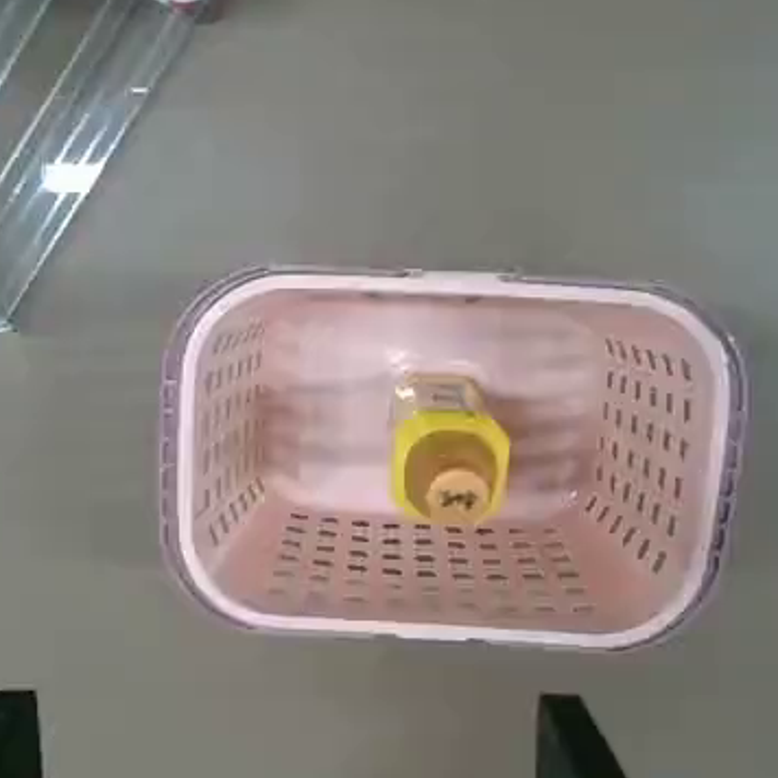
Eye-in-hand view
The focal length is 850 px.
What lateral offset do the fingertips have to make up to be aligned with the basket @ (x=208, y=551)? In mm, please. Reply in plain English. Lining my fingers up with the basket @ (x=208, y=551) takes a sideways move of 69 mm to the left.
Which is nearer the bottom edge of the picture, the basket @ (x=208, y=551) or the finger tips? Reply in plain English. The finger tips are nearer the bottom of the picture than the basket @ (x=208, y=551).
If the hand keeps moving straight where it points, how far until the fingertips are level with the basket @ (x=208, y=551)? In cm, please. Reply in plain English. In the pointing direction, the distance still to close between the jaws and the basket @ (x=208, y=551) is 31.2 cm.
